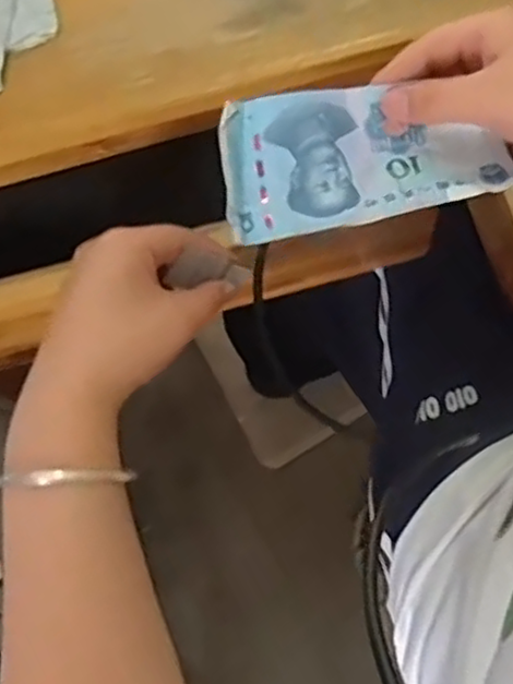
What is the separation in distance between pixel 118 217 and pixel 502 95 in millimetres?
284

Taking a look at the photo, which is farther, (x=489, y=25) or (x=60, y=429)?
(x=60, y=429)

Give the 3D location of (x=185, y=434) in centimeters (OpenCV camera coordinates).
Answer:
(-9.4, 11.8, 110.5)

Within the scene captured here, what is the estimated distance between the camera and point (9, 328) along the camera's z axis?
1.642 feet

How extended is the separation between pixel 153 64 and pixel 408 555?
0.330m

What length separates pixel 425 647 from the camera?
0.437m

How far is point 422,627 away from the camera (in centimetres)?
44.6

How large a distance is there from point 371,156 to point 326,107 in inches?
1.24

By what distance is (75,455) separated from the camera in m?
0.338

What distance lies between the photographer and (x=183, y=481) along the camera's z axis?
1.102 m

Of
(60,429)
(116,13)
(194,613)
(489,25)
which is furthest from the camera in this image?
(194,613)

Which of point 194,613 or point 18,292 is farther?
point 194,613

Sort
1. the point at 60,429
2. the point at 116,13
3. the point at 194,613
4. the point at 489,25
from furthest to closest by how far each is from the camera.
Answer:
the point at 194,613, the point at 116,13, the point at 60,429, the point at 489,25

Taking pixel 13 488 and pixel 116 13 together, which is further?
pixel 116 13

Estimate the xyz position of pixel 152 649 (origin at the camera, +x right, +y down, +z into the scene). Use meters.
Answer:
(-0.041, 0.124, 0.352)

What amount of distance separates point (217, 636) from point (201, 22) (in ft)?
2.840

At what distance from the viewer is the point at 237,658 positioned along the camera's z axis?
1051 millimetres

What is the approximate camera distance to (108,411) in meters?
0.355

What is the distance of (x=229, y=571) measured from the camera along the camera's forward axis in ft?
3.539

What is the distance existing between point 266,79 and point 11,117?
140mm

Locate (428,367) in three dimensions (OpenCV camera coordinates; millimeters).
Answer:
(128, 16, 543)

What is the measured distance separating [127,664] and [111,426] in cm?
9.4

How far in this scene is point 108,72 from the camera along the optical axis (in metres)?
0.397
